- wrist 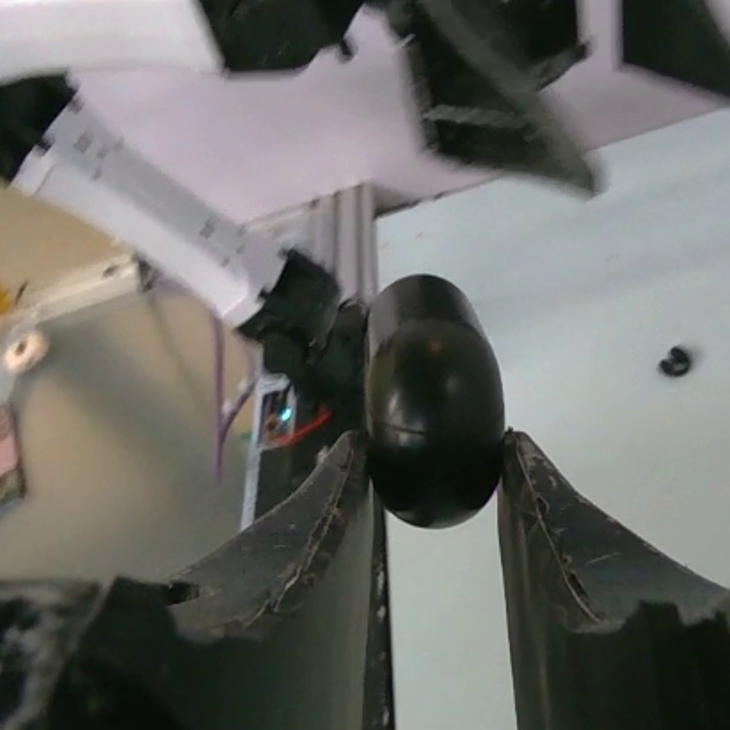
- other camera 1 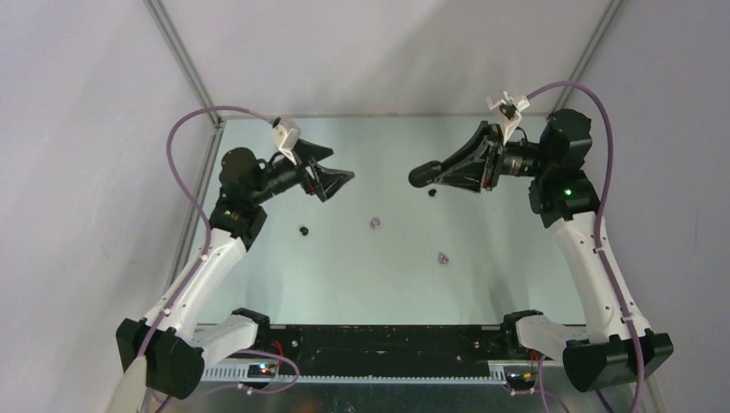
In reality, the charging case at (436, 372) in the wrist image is 0.024 m wide.
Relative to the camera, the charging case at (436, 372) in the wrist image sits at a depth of 0.126 m.
